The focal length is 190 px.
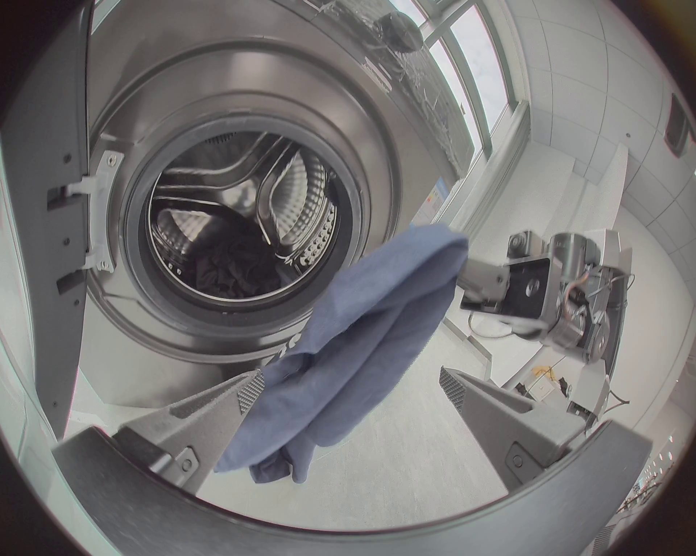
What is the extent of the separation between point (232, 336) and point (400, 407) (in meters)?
0.778

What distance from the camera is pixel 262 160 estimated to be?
1.210 feet

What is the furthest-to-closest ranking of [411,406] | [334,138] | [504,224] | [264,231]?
[504,224] → [411,406] → [264,231] → [334,138]

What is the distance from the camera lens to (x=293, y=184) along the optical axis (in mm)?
456

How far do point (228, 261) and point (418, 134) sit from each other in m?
0.423

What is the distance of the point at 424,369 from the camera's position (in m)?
1.106

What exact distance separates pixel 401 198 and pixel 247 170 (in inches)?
13.54

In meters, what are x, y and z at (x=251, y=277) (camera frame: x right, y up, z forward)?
(-0.219, 0.000, 0.390)

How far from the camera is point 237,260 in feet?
1.245

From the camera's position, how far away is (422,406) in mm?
790

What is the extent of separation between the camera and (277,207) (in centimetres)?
46.6

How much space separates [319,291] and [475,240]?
7.973ft

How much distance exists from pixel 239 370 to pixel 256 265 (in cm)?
23.2

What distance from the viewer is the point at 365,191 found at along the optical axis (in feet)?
0.816

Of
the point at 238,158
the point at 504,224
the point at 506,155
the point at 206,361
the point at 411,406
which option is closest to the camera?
the point at 206,361

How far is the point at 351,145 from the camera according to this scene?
0.197 meters

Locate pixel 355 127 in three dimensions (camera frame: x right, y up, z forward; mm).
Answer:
(7, 174, 182)

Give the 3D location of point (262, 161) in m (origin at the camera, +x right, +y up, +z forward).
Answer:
(-0.202, 0.269, 0.369)

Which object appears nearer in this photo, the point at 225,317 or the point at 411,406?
the point at 225,317

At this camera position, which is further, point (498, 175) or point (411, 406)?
point (498, 175)

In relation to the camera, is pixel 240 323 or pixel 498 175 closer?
pixel 240 323

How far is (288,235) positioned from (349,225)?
0.329m

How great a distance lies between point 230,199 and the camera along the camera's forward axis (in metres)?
0.377
